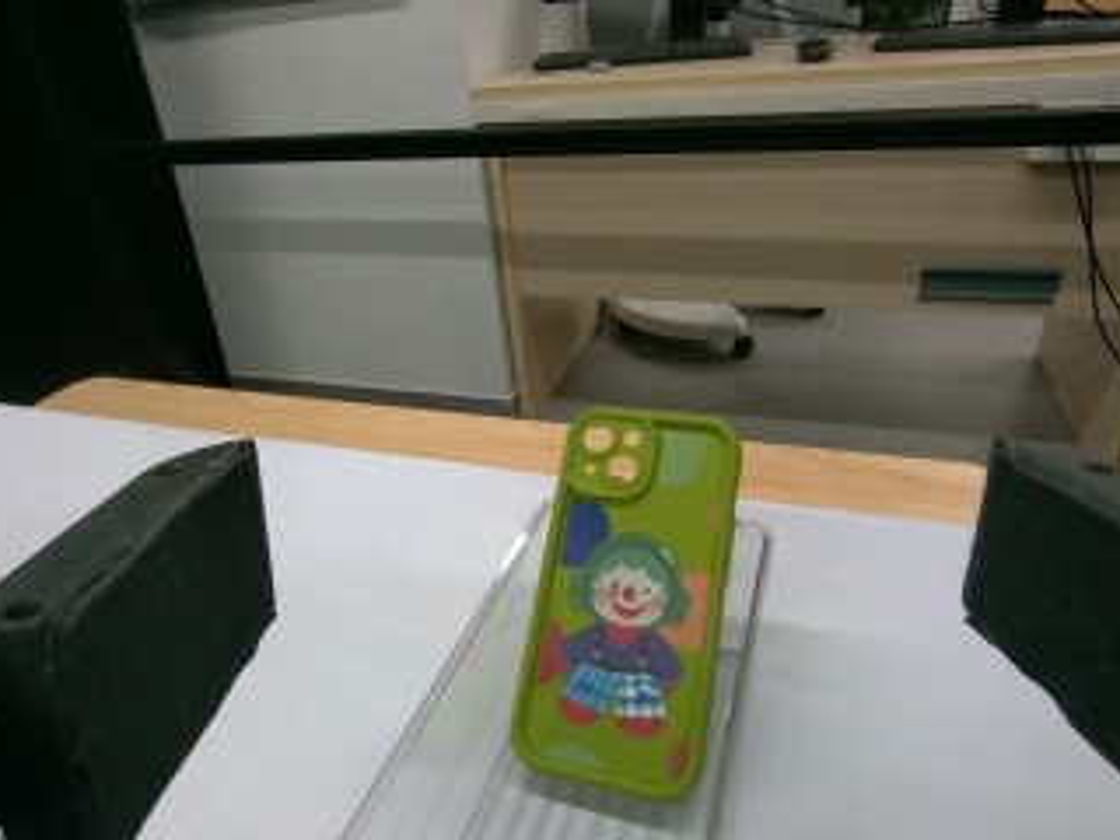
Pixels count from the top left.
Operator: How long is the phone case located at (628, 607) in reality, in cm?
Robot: The estimate for the length of the phone case located at (628, 607) is 14.7cm.
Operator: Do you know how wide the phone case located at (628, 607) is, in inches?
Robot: The phone case located at (628, 607) is approximately 2.9in in width.
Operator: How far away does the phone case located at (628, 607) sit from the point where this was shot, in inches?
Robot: From the viewpoint of this photo, the phone case located at (628, 607) is 12.0in away.
